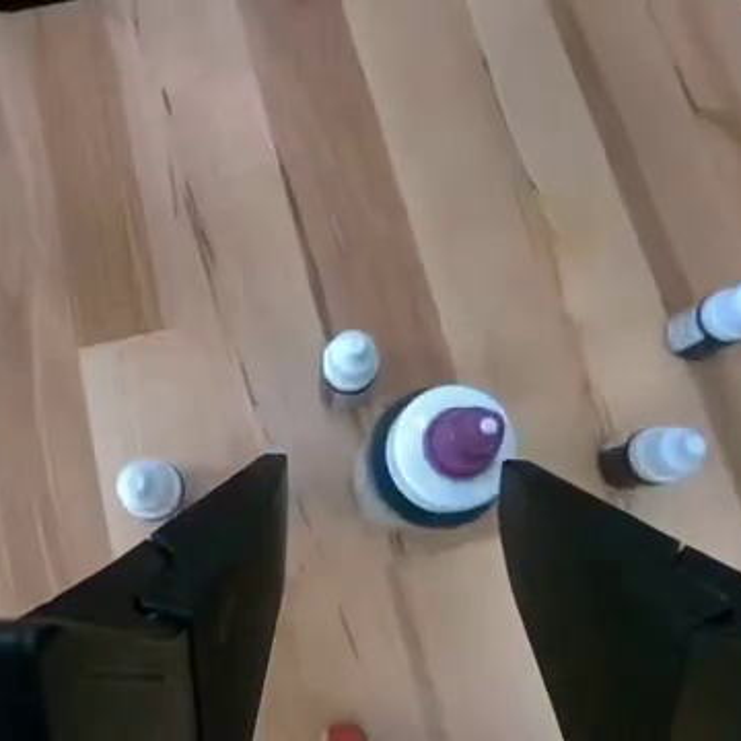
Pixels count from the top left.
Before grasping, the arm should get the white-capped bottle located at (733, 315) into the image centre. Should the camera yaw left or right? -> right
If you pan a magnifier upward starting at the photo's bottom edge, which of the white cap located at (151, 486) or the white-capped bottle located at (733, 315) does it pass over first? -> the white cap
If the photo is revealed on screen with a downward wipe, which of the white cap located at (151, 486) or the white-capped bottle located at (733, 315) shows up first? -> the white-capped bottle
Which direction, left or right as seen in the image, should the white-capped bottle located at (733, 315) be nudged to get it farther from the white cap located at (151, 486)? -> right
